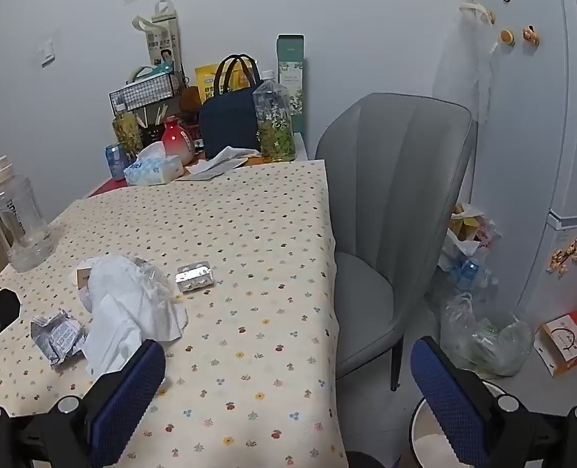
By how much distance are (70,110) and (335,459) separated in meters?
1.52

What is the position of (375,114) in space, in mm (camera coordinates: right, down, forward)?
(231, -320, 767)

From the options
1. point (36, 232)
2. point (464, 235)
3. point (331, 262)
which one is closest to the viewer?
point (331, 262)

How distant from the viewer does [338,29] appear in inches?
36.82

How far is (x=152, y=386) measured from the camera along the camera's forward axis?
90mm

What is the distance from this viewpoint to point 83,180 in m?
1.22

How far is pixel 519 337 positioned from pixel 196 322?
95.7cm

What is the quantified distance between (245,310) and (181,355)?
0.09 metres

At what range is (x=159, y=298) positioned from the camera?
29.9cm

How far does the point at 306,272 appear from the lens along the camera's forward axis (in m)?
0.37

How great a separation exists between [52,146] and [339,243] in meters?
1.37

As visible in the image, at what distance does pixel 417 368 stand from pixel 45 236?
67.5 centimetres

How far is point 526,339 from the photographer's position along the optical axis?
718 mm

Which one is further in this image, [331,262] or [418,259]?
[418,259]

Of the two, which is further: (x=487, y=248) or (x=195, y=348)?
(x=487, y=248)

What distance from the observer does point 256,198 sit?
579mm

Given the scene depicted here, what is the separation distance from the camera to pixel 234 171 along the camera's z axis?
2.351 feet

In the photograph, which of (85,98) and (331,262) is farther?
(85,98)

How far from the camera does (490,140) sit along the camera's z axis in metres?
0.99

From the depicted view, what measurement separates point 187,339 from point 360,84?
1.06 m

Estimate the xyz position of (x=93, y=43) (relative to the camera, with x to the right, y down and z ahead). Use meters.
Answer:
(-0.802, -0.809, 0.920)

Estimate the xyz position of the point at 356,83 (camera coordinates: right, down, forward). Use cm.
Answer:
(25.1, -56.2, 103.8)

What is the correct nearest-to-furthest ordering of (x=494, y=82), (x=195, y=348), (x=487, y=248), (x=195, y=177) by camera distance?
(x=195, y=348) → (x=195, y=177) → (x=494, y=82) → (x=487, y=248)
